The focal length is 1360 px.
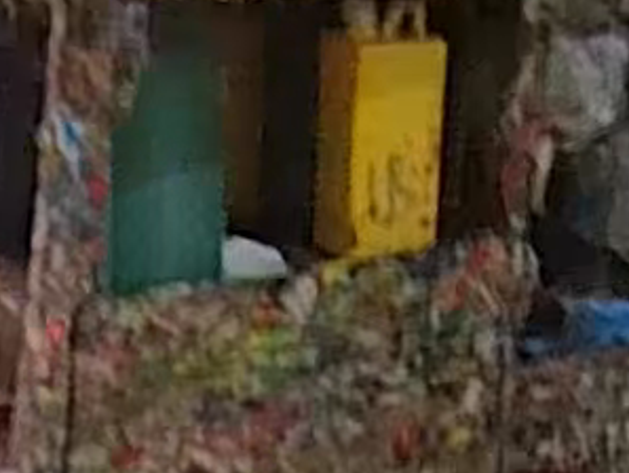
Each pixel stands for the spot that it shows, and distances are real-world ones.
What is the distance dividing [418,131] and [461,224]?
8.8cm

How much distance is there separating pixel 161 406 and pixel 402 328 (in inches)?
7.97

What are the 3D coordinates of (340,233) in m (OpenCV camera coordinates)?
(0.022, -0.003, 1.108)

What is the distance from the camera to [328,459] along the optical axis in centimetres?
109.4

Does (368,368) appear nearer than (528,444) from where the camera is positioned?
Yes

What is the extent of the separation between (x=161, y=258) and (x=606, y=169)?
0.958m

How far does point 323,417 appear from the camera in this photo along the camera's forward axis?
3.527 feet

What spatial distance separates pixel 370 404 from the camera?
1094 millimetres

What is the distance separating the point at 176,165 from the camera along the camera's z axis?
1038mm

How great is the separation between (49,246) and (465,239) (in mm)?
352

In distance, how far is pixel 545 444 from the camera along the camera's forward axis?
127.8 cm

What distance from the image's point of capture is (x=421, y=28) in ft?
3.629

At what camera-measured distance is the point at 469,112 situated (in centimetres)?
110.3

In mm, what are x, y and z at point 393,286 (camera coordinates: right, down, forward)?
(61, 38, 1060)

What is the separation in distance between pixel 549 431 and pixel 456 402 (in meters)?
0.160

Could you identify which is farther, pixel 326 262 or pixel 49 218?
pixel 326 262

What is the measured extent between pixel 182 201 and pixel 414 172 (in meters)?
0.199

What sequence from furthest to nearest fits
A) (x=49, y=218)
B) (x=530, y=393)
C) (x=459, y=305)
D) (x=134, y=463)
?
(x=530, y=393) > (x=459, y=305) > (x=134, y=463) > (x=49, y=218)

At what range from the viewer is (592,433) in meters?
1.305

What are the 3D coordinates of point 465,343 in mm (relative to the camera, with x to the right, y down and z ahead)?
(125, 88, 1131)

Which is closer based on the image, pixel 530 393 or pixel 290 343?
pixel 290 343

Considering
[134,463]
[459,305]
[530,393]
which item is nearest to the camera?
[134,463]

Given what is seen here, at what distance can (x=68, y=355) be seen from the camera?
0.946m
